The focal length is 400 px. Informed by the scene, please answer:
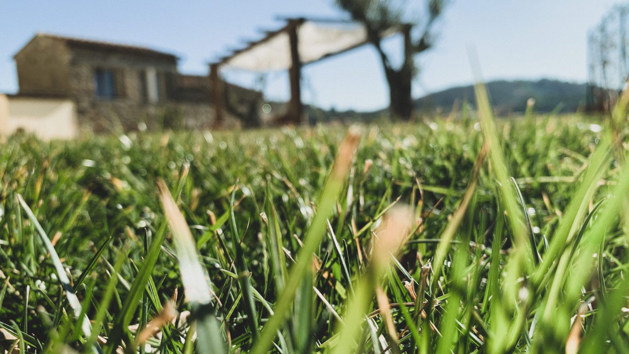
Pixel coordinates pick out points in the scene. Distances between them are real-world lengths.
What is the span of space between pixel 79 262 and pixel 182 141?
176 cm

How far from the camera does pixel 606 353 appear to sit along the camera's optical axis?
0.27 metres

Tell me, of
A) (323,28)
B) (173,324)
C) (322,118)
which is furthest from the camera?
(323,28)

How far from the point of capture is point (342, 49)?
37.9 feet

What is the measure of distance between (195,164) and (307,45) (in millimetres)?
10616

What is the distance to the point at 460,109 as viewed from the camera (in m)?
2.76

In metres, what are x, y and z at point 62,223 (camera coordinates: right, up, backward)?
(-0.58, -0.11, -0.91)

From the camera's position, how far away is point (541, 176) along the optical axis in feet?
3.36

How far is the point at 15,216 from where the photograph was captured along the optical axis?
80 centimetres

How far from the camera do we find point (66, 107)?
10.9m

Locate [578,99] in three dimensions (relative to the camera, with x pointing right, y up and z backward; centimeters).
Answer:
(1129, 333, -1698)

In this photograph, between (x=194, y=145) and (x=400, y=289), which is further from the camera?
(x=194, y=145)

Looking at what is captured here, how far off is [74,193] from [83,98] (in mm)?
16573

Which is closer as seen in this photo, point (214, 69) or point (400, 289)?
point (400, 289)

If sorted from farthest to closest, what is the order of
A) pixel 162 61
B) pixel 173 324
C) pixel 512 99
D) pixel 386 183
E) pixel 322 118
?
1. pixel 512 99
2. pixel 162 61
3. pixel 322 118
4. pixel 386 183
5. pixel 173 324

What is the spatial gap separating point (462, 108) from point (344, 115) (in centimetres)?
1929

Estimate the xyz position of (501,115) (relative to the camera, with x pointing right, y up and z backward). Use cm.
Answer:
(258, 86, -549)

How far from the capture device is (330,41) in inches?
447

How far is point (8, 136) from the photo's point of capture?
8.80ft

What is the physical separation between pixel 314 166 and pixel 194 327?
3.20 ft

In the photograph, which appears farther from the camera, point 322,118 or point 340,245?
point 322,118

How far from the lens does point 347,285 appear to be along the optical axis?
0.39 meters

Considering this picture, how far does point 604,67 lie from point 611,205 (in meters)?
3.98
